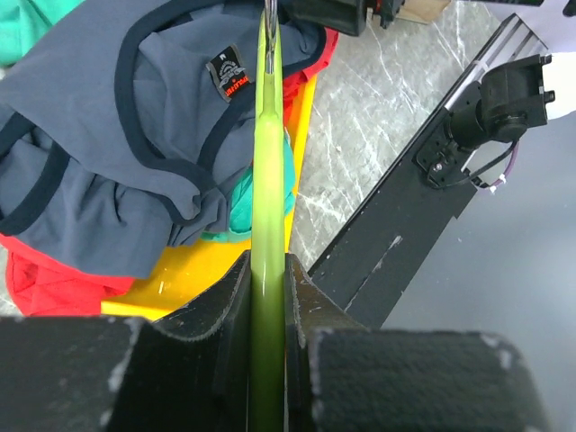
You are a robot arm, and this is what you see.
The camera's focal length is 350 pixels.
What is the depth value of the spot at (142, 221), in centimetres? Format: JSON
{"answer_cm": 30.1}
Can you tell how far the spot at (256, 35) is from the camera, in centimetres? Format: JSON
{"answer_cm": 34.6}
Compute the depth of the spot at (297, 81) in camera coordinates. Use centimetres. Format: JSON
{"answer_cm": 41.0}
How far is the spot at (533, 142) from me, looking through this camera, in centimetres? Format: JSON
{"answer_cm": 60.1}
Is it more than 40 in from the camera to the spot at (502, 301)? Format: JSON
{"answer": false}
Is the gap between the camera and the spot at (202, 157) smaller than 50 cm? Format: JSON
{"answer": true}
